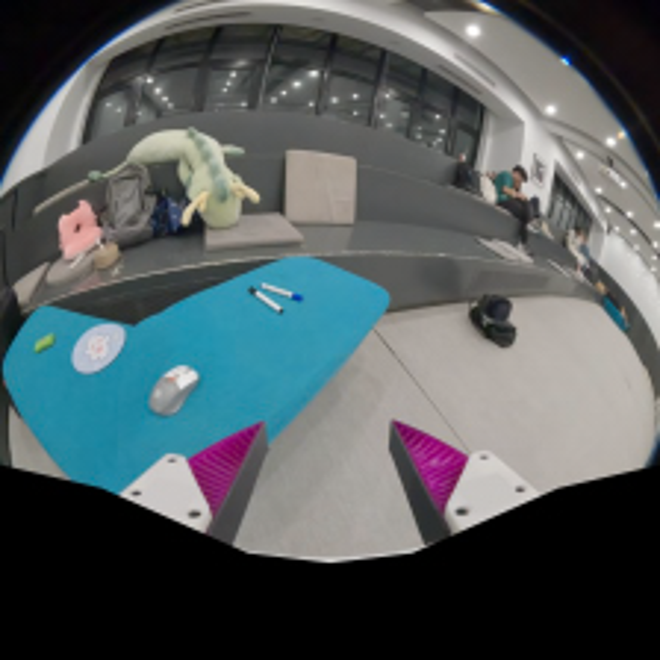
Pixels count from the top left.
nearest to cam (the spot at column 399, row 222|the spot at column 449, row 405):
The spot at column 449, row 405
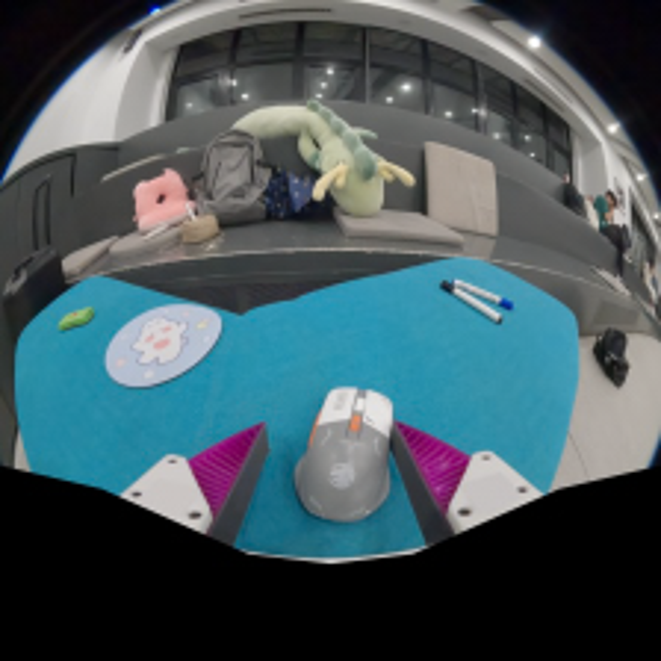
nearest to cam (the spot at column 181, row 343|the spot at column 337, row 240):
The spot at column 181, row 343
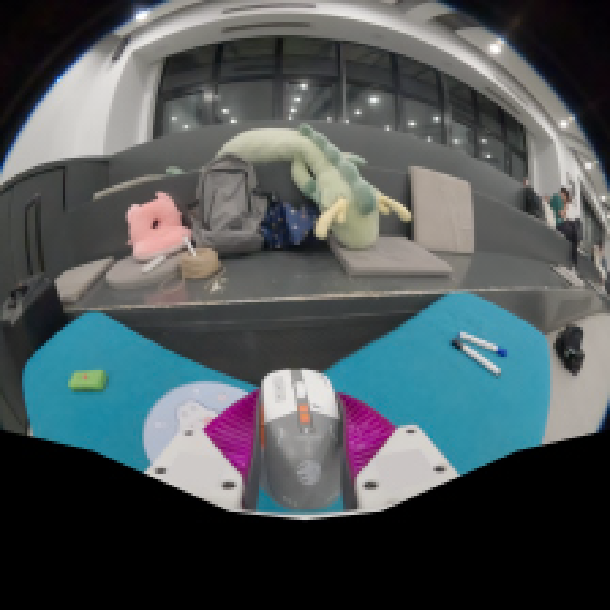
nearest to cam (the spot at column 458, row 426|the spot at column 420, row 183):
The spot at column 458, row 426
